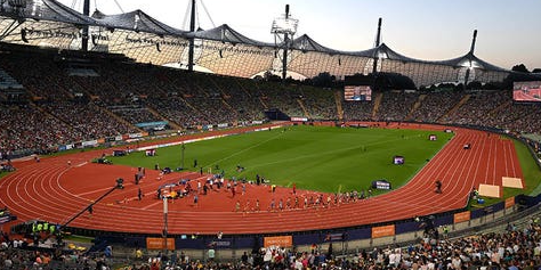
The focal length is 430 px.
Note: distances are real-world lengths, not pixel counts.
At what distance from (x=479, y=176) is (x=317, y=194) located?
1668 centimetres

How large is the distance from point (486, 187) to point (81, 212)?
2849 centimetres

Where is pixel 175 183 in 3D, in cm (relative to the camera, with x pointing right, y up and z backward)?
(-793, -409, -3564)

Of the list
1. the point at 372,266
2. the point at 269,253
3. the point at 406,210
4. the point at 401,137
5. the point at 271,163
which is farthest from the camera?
the point at 401,137

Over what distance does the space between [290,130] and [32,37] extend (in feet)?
151

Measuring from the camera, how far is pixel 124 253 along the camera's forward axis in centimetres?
2163

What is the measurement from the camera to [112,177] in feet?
126

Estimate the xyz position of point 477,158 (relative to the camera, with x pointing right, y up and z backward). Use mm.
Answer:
(22922, -2657, -46752)

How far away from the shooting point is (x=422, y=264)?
14.6m

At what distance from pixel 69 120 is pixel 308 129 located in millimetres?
39727

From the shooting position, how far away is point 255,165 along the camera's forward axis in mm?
43437

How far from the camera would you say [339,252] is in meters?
21.6

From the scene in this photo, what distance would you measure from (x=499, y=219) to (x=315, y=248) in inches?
497

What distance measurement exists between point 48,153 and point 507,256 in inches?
1918

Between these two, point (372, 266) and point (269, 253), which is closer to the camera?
point (372, 266)

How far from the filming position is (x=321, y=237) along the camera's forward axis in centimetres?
2214

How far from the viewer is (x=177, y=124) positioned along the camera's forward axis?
74.2 metres

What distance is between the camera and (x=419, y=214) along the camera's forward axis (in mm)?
27380

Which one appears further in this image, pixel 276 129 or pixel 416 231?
pixel 276 129

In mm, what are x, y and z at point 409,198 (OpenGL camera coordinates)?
(10154, -4680, -31039)

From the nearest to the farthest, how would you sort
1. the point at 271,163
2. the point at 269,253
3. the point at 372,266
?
the point at 372,266 < the point at 269,253 < the point at 271,163

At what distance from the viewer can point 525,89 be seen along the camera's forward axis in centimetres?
7272

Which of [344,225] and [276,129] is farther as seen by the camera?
[276,129]
